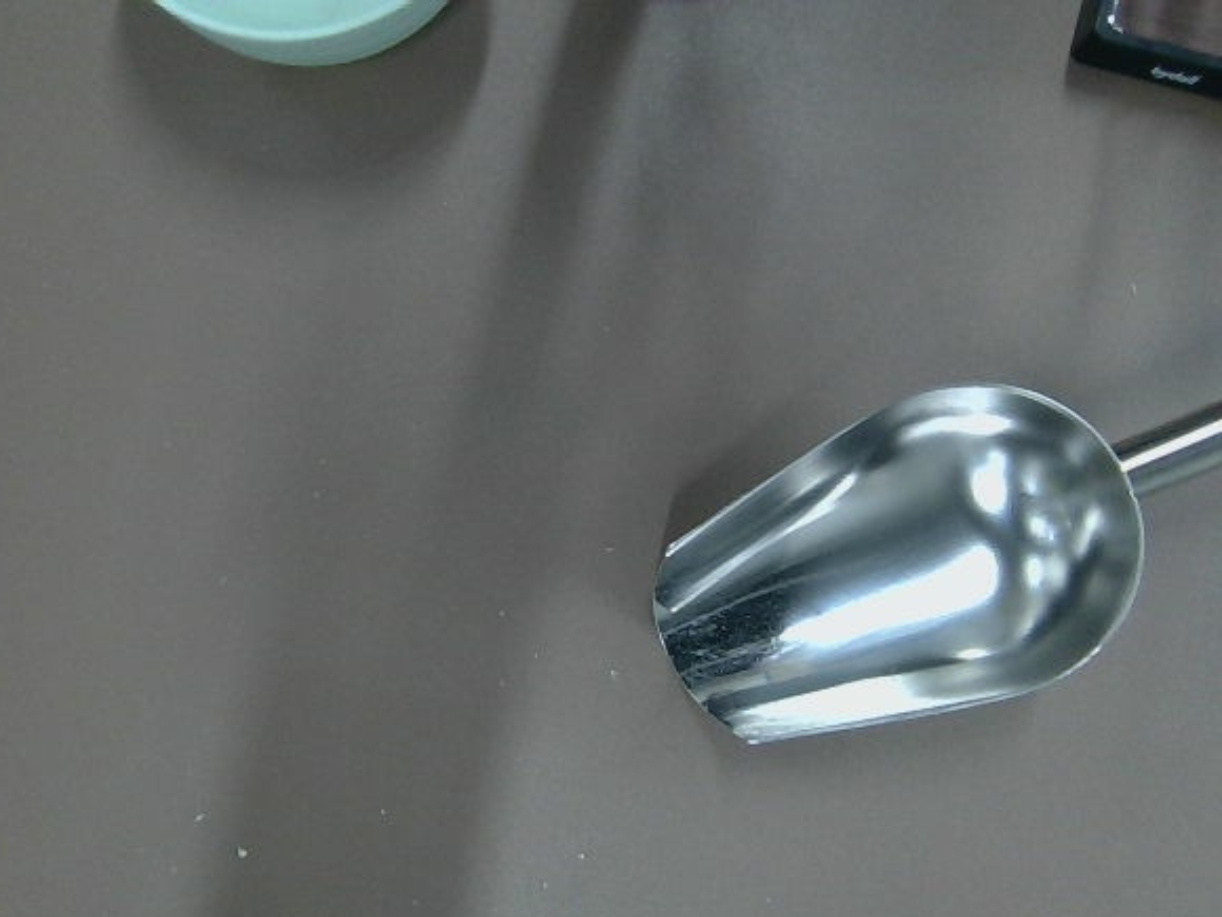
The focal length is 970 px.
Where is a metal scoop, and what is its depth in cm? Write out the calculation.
Pixel: (907, 566)
Endpoints: (654, 606), (1141, 513)
Span in the image = sqrt((1141 - 654)^2 + (606 - 513)^2) = 496 px
Physical span: about 15.1 cm
Distance from the camera = focal length * physical span / span in the image = 970 * 15.1 / 496 = 29.5 cm
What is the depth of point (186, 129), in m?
0.351
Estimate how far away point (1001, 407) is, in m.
0.300
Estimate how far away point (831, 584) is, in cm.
32.3
